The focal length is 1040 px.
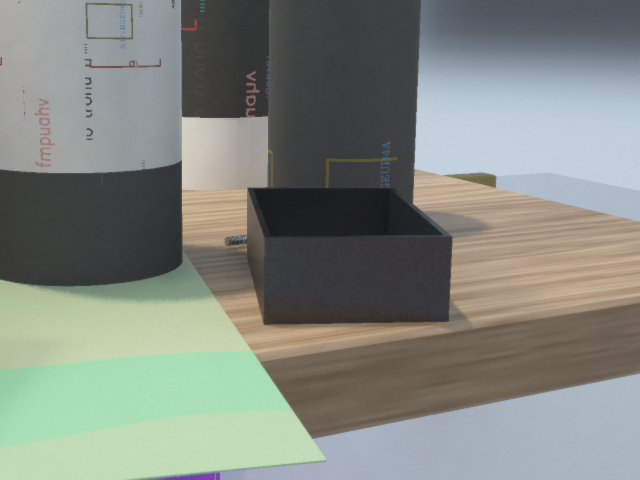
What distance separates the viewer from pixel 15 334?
309mm

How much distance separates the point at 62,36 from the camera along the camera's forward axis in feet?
1.139

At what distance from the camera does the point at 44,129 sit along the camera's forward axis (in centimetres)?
35.4

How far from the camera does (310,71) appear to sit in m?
0.443

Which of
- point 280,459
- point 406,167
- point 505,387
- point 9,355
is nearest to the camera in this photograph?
point 280,459

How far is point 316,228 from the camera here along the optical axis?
0.418 meters

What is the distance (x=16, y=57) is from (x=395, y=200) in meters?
0.150

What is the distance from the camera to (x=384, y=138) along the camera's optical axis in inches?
17.74

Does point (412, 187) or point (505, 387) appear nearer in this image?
point (505, 387)

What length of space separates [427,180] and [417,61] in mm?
172

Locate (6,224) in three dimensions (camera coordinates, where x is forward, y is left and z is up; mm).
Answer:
(366, 110, 5)

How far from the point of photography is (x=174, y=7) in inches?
14.74

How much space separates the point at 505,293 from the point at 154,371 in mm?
143

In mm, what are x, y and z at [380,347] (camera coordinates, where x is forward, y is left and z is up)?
(316, -18, -33)

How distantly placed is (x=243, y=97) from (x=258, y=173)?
0.144 feet

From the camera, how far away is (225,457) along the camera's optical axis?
226mm

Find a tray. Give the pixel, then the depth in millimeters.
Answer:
(346, 263), 325 millimeters

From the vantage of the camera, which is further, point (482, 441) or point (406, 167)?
point (482, 441)
